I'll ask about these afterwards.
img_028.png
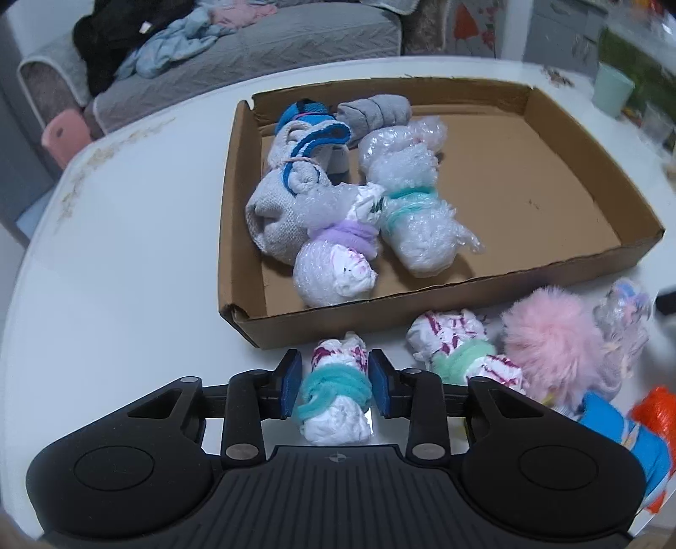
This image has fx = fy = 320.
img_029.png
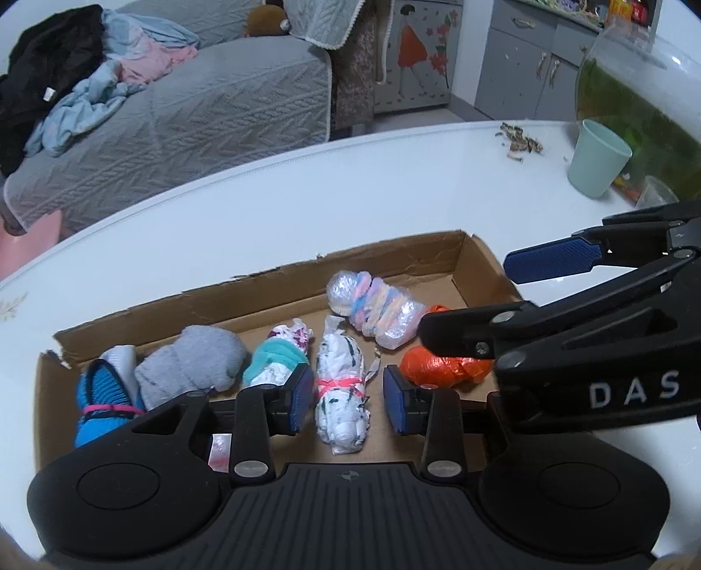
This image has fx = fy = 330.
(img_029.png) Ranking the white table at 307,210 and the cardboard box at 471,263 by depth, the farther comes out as the white table.
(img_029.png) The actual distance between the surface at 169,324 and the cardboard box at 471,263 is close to one hundred ninety-one millimetres.
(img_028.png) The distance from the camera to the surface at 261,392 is ninety-nine millimetres.
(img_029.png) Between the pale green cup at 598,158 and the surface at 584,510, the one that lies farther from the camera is the pale green cup at 598,158.
